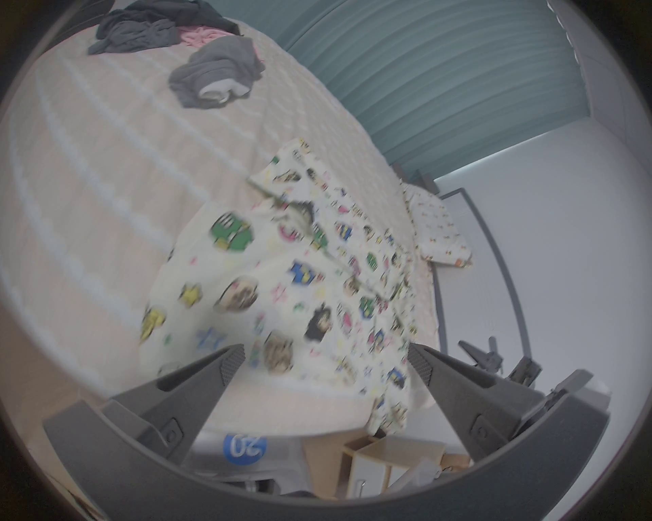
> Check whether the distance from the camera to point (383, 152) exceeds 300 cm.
no
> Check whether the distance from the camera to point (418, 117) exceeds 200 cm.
no
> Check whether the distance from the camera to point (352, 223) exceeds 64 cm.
no
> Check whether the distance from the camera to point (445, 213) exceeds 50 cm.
yes
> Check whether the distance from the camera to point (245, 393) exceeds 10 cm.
yes
